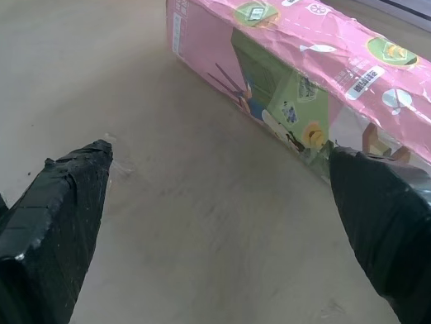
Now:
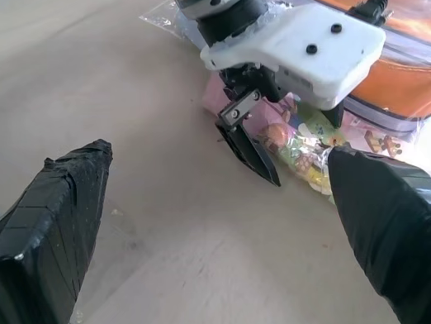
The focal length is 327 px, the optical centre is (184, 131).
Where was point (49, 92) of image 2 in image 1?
[46, 16]
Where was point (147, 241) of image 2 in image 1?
[142, 172]
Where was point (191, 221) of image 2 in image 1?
[201, 150]
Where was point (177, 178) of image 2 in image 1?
[188, 101]
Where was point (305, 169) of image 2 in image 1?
hidden
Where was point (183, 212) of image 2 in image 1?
[192, 139]
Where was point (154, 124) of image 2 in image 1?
[164, 44]
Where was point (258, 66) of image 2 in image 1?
out of view
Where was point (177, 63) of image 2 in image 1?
out of view
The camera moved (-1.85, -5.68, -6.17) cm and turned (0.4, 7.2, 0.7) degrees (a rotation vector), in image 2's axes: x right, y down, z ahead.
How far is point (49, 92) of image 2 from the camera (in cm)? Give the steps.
In image 1: (46, 16)
Lens distortion: small
Without the rotation = (46, 16) rotated by (-0.4, -7.2, -0.7) degrees = (-6, 13)
Shift in y = 13 - 92 = -79 px
Pixels from centre = 13 - 131 = -118 px
Depth = (focal length * move down - pixels from centre * move ahead) / shift = (327 * (-5.68) - (-118) * (-6.17)) / (-79) = (-1857.36 - 728.06) / (-79) = -2585.42 / (-79) = 32.7 cm
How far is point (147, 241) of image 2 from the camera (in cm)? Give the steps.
In image 1: (142, 172)
Lens distortion: small
Without the rotation = (142, 172) rotated by (-0.4, -7.2, -0.7) degrees = (100, 176)
Shift in y = 176 - 241 = -65 px
Pixels from centre = 176 - 131 = 45 px
Depth = (focal length * move down - pixels from centre * move ahead) / shift = (327 * (-5.68) - 45 * (-6.17)) / (-65) = (-1857.36 - (-277.65)) / (-65) = -1579.71 / (-65) = 24.3 cm
